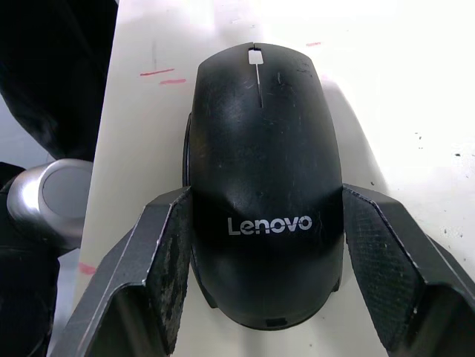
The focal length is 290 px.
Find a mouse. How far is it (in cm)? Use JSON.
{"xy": [263, 170], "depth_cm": 9.0}
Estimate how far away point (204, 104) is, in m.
0.112
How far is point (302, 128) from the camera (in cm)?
9.9
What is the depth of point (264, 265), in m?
0.085
